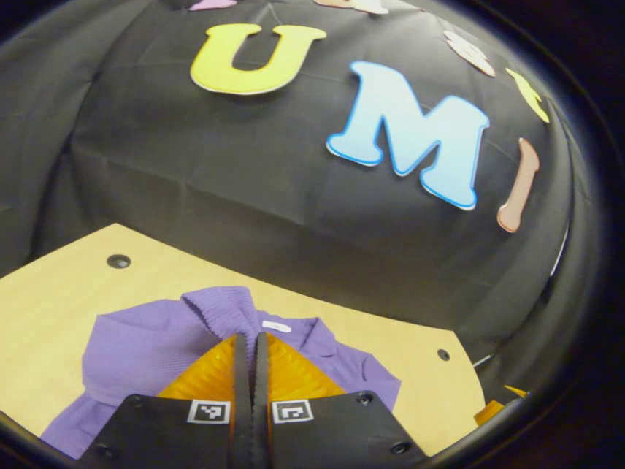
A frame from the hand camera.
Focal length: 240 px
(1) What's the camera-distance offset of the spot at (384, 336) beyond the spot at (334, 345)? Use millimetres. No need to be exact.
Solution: 113 mm
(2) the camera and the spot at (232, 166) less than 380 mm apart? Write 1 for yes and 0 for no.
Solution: 0
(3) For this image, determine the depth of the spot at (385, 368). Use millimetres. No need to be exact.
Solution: 412 mm
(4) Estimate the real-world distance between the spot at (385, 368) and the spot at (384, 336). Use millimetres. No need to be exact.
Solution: 134 mm
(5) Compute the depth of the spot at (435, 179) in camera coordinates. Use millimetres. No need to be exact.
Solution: 513 mm
